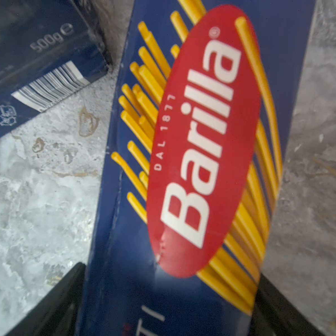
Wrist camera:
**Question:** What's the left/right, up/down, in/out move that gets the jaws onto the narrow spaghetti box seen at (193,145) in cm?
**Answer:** Right 1.2 cm, up 6.6 cm and back 0.7 cm

